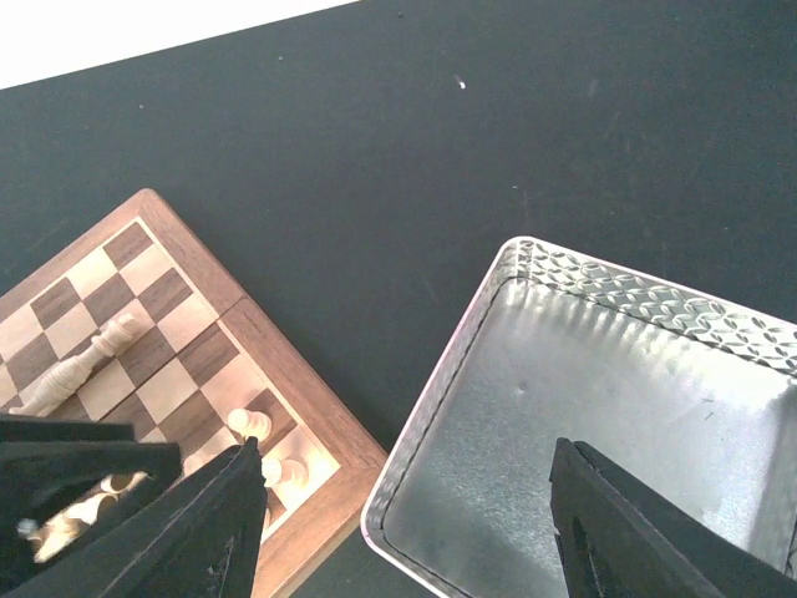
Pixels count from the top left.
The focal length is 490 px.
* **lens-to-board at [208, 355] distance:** 29.1 cm
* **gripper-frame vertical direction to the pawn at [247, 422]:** down
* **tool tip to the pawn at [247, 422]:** 16.8 cm
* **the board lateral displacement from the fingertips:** left: 11.6 cm
